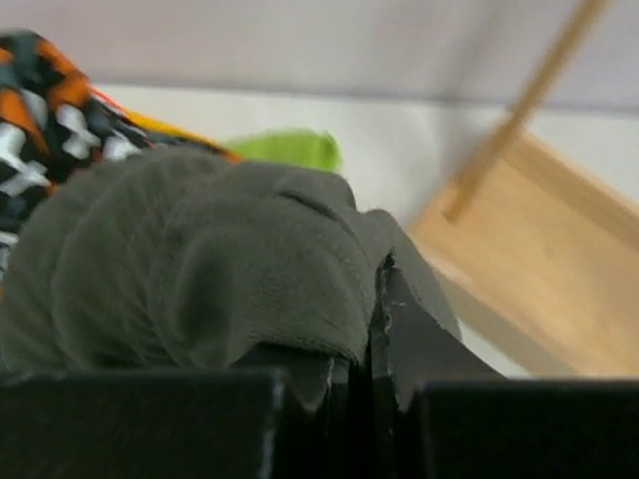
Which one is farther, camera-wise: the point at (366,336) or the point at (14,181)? That's the point at (14,181).
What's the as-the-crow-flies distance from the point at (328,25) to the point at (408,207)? approx 22 centimeters
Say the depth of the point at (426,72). 75 centimeters from the camera.
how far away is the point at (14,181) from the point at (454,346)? It comes to 37 centimeters.
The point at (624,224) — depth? Roughly 71 centimeters from the viewpoint.
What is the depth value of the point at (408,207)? Depth: 70 centimeters.
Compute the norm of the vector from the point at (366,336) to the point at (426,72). About 70 centimeters apart.
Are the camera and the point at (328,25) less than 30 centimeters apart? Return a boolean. False
